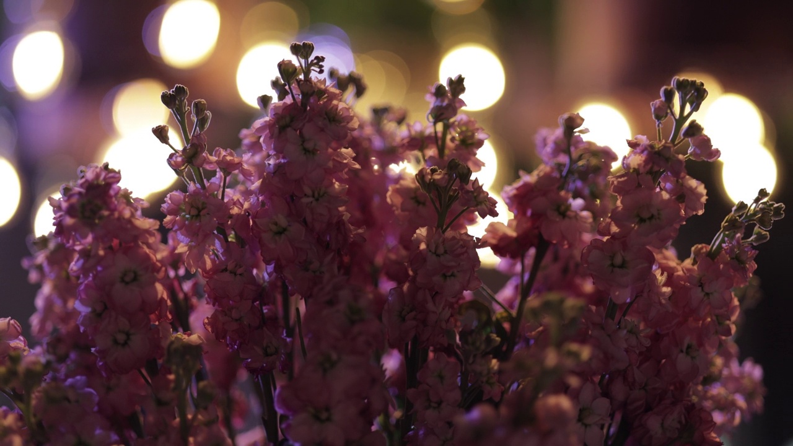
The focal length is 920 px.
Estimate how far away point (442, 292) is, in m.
0.454
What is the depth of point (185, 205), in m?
0.458
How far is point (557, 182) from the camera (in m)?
0.474
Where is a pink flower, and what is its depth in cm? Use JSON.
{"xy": [617, 267], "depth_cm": 45.3}
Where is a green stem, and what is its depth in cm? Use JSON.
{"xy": [526, 293], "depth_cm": 49.2}
